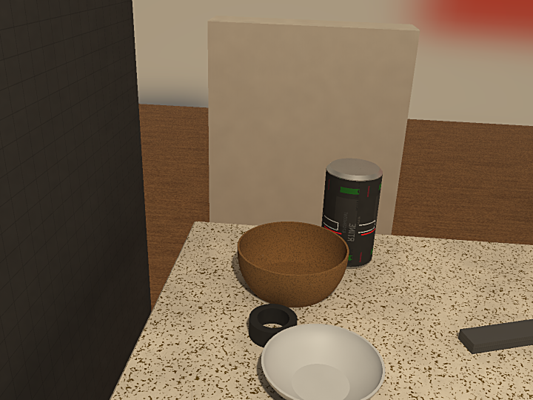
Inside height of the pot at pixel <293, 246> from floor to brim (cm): 5
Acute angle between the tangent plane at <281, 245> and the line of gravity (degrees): 20
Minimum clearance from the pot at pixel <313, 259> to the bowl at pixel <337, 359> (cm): 5
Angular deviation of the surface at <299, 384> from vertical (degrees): 90
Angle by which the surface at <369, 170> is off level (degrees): 0
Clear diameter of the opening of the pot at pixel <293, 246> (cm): 12
